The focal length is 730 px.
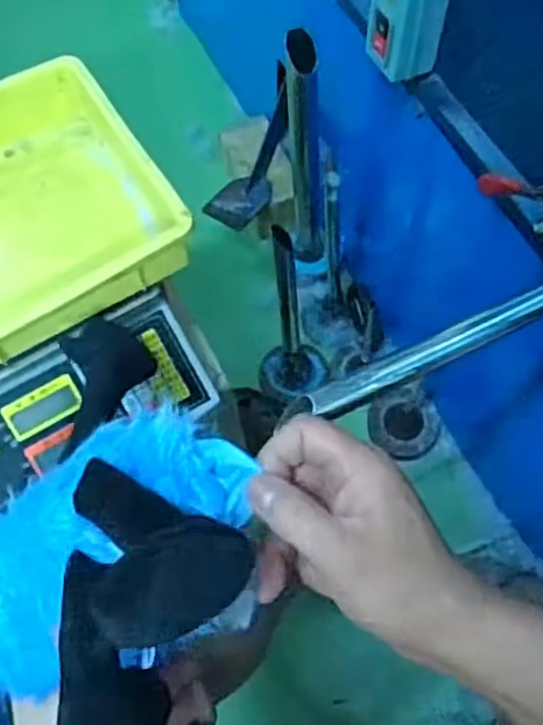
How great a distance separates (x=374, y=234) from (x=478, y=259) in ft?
0.58

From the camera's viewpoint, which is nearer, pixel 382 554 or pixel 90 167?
pixel 382 554

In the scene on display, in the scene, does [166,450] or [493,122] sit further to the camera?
[493,122]

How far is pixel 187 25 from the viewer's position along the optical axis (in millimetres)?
1498

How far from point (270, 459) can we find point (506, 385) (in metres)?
0.67

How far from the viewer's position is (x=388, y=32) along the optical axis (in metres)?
0.68

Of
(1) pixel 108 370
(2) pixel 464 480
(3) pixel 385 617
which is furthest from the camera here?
(2) pixel 464 480

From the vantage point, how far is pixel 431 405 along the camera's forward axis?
3.417 ft

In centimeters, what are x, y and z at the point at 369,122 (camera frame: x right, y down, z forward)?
(14.3, -34.7, 103.7)

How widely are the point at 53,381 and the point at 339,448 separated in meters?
0.35

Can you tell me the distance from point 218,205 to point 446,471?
1.771 feet

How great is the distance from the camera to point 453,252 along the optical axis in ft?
3.38

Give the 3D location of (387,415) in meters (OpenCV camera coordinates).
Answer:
(0.169, 0.077, 1.050)

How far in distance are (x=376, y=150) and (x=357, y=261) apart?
0.582 feet

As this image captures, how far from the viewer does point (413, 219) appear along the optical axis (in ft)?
3.48

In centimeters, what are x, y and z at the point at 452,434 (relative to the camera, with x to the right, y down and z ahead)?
(25.9, 10.2, 103.2)

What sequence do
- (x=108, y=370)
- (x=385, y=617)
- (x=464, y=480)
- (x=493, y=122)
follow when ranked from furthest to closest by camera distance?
(x=464, y=480) → (x=493, y=122) → (x=108, y=370) → (x=385, y=617)

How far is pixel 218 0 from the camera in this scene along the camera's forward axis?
1.40 m

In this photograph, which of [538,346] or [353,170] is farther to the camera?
[353,170]

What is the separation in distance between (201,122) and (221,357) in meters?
0.46

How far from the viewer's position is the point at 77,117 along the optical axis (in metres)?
0.69

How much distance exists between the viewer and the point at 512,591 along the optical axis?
3.029 feet

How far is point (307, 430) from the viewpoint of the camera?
361 mm
